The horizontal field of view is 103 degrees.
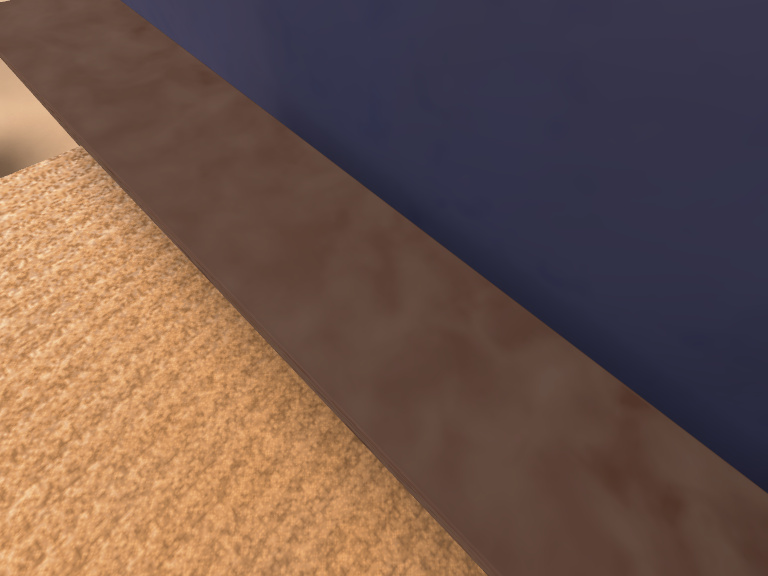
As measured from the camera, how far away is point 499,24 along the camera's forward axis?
25.9 centimetres

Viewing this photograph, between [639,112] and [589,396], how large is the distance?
21.8 centimetres

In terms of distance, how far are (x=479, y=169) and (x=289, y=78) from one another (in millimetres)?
361

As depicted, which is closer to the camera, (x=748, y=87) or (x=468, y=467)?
(x=468, y=467)

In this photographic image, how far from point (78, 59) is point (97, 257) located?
18.4cm

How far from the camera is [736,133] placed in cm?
20.7

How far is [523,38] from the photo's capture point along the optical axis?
0.25m

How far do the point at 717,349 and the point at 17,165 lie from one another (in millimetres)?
1796

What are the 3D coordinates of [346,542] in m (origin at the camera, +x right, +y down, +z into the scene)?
(-0.025, 0.168, 0.202)

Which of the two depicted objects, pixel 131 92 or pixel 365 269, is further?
pixel 131 92

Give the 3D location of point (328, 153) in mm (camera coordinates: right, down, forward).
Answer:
(-101, -246, 558)

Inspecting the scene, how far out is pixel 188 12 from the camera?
0.58 metres

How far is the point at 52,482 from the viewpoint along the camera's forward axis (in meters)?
0.20

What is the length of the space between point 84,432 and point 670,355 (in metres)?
0.55

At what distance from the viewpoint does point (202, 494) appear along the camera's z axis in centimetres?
20.6

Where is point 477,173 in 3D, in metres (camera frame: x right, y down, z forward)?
(0.112, -0.138, 0.367)

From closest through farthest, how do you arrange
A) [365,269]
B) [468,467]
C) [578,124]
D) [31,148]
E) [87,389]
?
[468,467] < [365,269] < [87,389] < [578,124] < [31,148]

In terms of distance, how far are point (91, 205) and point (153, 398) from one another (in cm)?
21.6

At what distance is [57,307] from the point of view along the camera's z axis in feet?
0.83

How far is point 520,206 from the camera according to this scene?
356 millimetres

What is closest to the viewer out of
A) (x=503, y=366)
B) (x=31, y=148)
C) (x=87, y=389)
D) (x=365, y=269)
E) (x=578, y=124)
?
(x=503, y=366)

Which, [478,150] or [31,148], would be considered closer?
[478,150]

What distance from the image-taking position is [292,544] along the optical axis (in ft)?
0.65
